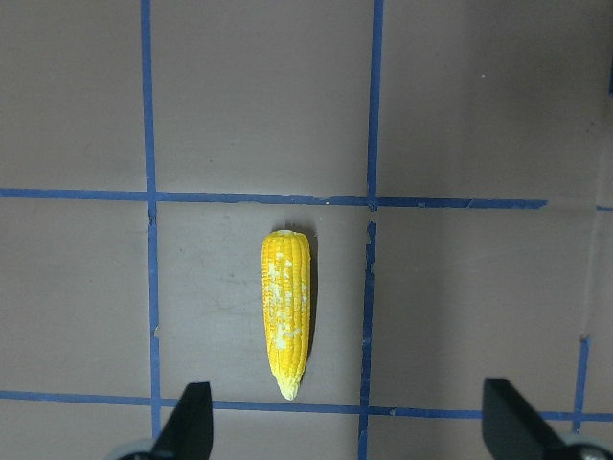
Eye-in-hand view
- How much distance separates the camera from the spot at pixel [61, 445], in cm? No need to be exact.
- It's 59 cm away.
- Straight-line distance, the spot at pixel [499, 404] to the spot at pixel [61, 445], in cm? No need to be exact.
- Best guess: 64 cm.
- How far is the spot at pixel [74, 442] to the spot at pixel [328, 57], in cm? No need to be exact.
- About 59 cm.
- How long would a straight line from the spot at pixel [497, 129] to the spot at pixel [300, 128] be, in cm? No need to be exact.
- Just about 23 cm.
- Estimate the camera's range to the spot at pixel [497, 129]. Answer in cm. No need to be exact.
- Around 52 cm.
